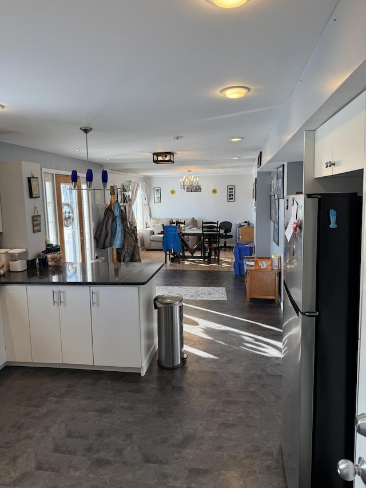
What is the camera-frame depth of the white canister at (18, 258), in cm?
365.6
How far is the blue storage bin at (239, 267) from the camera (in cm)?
710.2
